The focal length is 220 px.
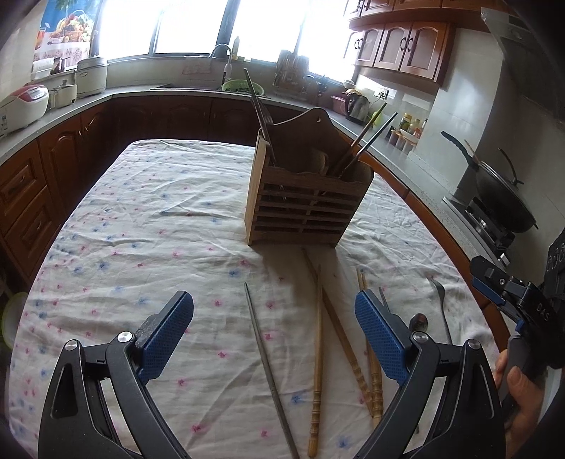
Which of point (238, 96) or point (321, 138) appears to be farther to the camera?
point (238, 96)

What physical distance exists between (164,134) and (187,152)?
984 mm

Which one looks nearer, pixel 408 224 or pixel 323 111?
pixel 323 111

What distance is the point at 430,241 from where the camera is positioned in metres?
0.43

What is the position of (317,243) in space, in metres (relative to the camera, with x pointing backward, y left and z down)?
(-0.322, -0.069, 0.017)

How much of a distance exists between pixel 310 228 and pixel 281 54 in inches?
67.14

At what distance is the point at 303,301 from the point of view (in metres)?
0.24

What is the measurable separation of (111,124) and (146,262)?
4.716 feet

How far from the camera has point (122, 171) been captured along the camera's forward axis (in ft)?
1.18

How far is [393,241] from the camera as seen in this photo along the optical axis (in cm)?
38.6

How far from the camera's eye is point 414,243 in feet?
1.32

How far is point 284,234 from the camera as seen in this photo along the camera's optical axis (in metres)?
0.30

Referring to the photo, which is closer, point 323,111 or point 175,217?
point 323,111

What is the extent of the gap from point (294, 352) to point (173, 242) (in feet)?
0.64

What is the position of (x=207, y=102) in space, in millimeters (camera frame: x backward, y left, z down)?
(-1124, 391, -789)

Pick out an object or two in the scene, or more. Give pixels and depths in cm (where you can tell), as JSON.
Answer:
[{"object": "metal chopstick", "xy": [266, 367], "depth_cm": 17.7}, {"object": "green colander", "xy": [242, 86], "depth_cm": 134.3}, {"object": "slatted wooden utensil holder", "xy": [303, 197], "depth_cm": 25.9}, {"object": "kettle", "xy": [356, 106], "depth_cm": 129.1}, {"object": "stove", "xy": [483, 220]}, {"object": "rice cooker", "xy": [21, 106]}]

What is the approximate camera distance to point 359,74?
163.0 centimetres

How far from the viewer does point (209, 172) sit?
413 mm
